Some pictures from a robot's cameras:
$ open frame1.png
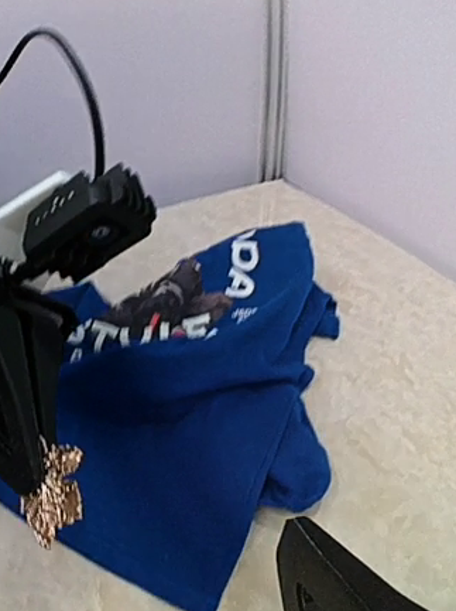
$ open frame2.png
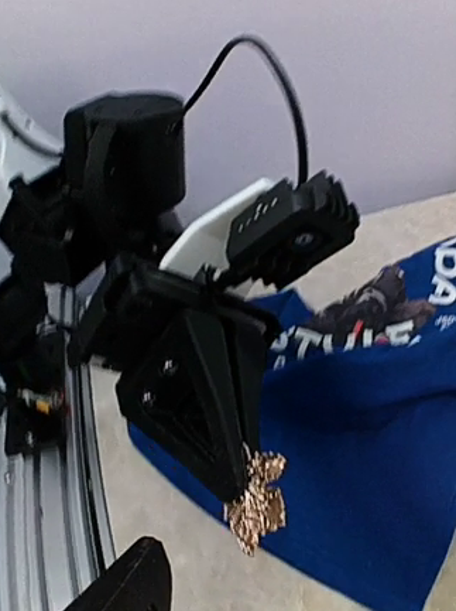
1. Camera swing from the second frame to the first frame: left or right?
Right.
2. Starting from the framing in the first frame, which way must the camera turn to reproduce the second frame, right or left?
Left.
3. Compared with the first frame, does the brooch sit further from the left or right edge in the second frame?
Left.
